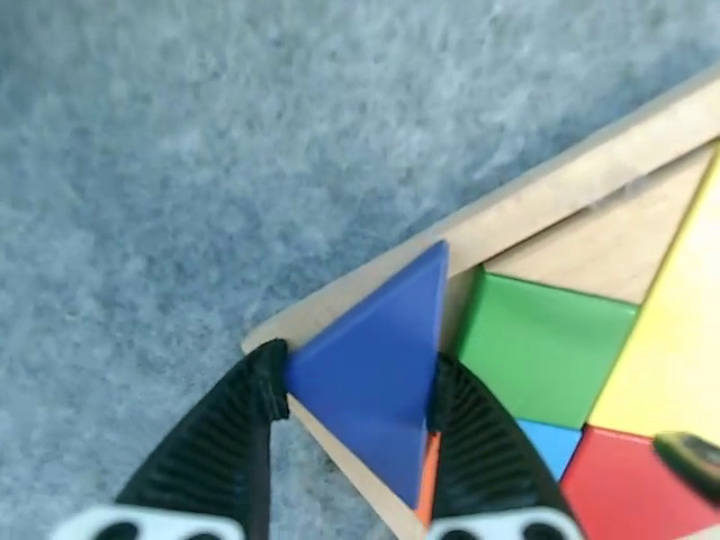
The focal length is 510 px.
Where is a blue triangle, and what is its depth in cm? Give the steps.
Position in the image: (376, 371)
Edges: (291, 357), (433, 376)
Span in pixels = sqrt((433 - 291)^2 + (376 - 357)^2) = 143 px
Real span: about 3.1 cm
Depth = focal length * real span / span in pixels = 510 * 3.1 / 143 = 11.1 cm
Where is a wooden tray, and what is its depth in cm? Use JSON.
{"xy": [561, 186], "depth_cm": 10.3}
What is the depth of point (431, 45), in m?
0.100
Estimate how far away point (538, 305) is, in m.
0.113
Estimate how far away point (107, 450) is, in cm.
14.4
